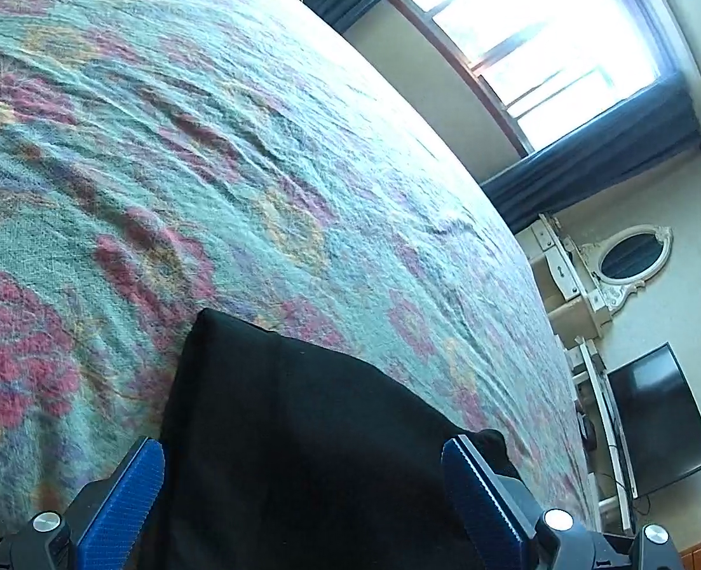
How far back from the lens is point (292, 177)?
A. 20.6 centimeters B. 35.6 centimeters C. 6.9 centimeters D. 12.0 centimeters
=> B. 35.6 centimeters
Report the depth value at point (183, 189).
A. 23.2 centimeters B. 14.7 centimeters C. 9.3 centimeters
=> A. 23.2 centimeters
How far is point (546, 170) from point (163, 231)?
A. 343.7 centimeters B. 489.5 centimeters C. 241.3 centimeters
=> A. 343.7 centimeters
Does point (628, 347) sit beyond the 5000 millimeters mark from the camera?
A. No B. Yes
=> A. No
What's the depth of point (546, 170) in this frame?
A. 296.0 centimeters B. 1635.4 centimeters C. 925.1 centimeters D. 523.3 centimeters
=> A. 296.0 centimeters
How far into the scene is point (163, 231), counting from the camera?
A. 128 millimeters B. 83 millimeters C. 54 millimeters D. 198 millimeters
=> D. 198 millimeters
